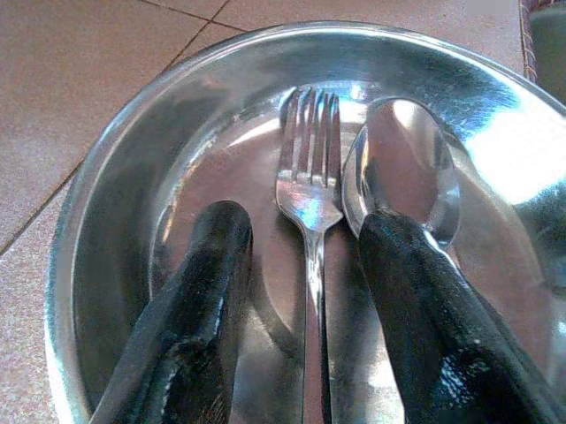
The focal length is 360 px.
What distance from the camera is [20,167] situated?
5.35 inches

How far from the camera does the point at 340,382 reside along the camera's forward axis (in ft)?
0.323

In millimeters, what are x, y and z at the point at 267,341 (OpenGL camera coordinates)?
(-5, -38, -105)

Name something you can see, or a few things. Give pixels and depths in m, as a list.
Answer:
- spoon (412, 168): 0.130 m
- fork (307, 177): 0.130 m

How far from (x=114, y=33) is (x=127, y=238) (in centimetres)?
13.2

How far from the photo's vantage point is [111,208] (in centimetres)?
10.8

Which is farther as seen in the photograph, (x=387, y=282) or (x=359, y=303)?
(x=359, y=303)

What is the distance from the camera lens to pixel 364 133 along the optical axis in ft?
0.454

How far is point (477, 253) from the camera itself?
0.429 ft

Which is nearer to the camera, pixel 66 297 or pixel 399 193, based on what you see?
pixel 66 297

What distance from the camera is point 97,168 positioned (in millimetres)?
104

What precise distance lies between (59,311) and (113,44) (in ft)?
0.493

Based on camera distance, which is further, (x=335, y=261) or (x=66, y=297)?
(x=335, y=261)

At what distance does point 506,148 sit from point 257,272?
0.108 meters

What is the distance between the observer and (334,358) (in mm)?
102

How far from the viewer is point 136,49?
18.1 centimetres

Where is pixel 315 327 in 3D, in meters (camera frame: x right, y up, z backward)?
(0.008, -0.031, -0.094)

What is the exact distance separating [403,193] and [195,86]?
3.30 inches
